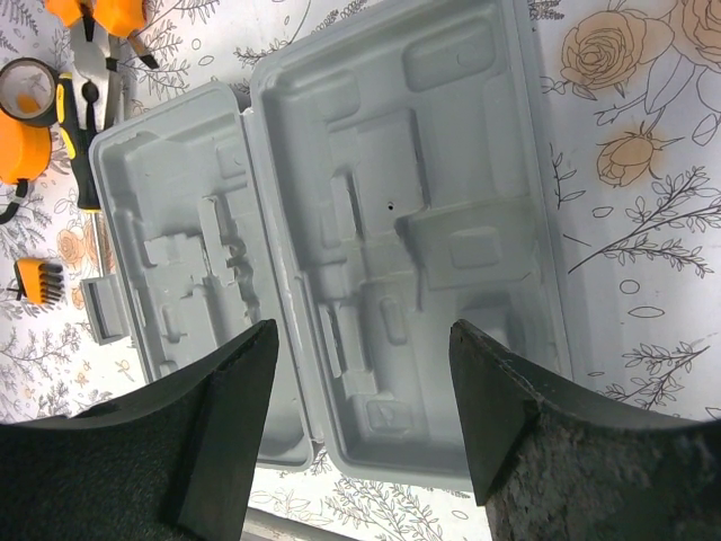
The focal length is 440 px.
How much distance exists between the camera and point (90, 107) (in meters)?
0.262

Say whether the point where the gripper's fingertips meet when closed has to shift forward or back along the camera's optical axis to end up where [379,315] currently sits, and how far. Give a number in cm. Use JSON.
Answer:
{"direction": "forward", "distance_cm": 5.8}

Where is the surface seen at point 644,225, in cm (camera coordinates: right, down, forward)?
(10.3, -1.8, 16.1)

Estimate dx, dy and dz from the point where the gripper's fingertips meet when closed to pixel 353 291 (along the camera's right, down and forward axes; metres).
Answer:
(-0.005, -0.011, 0.059)

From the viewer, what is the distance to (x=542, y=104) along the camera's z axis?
16.9 cm

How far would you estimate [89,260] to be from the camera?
1.053ft

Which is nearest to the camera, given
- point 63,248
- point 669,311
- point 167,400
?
point 167,400

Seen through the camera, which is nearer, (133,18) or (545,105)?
(545,105)

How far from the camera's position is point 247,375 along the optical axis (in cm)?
11.3

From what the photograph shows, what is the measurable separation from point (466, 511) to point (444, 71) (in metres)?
0.205

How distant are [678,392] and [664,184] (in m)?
0.079

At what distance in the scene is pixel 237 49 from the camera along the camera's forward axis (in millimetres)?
228

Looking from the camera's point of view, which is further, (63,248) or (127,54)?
(63,248)

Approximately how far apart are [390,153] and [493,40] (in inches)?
2.33

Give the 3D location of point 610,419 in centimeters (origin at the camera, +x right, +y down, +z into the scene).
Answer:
(3.7, 2.2, 6.6)

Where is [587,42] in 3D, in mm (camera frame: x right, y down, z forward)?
(81, -85, 158)

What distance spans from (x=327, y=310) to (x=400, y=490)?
10.7cm

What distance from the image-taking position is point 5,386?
421 mm

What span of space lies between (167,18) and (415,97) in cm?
16.2

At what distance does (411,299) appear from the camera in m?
0.201

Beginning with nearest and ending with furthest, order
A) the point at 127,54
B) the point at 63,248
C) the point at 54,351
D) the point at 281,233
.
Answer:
1. the point at 281,233
2. the point at 127,54
3. the point at 63,248
4. the point at 54,351

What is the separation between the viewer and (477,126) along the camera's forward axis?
0.179 metres

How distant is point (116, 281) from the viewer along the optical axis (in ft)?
0.887

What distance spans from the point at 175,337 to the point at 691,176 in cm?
27.9

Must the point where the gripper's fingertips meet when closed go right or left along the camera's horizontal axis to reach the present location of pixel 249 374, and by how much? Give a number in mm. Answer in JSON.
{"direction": "left", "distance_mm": 29}

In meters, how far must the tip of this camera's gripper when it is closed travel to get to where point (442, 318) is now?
0.061
